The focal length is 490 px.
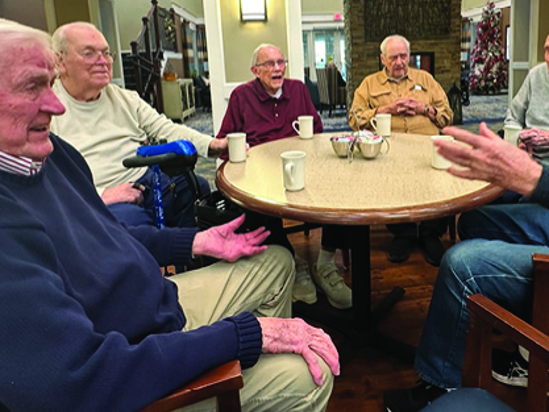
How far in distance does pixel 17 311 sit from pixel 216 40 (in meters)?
3.35

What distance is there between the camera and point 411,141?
6.85ft

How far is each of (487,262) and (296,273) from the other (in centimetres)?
124

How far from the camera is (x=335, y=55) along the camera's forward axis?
51.7 feet

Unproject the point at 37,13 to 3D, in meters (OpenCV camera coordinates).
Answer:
(-5.06, -4.18, 11.08)

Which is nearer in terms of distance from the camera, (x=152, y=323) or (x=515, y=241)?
(x=152, y=323)

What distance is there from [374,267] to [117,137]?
142 centimetres

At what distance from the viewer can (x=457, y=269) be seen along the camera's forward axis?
1.24 m

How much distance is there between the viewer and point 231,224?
141 cm

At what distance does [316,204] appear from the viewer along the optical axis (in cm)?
124

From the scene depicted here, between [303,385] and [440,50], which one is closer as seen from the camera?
[303,385]

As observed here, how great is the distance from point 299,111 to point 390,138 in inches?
34.6

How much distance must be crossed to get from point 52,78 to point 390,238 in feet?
7.75

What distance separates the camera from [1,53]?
2.69 ft

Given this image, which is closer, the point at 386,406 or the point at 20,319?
the point at 20,319

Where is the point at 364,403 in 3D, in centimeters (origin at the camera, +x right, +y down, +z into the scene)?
(30, 64, 158)

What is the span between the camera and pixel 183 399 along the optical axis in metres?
0.76

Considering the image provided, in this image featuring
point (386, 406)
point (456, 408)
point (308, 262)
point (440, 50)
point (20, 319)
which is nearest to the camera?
point (20, 319)

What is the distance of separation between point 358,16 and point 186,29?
5.68 metres

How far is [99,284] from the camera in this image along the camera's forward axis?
92cm

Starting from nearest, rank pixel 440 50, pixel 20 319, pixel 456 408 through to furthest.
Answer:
pixel 20 319
pixel 456 408
pixel 440 50

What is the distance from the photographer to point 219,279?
4.33 feet

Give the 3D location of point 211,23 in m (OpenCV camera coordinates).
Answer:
(-0.46, -1.37, 3.67)
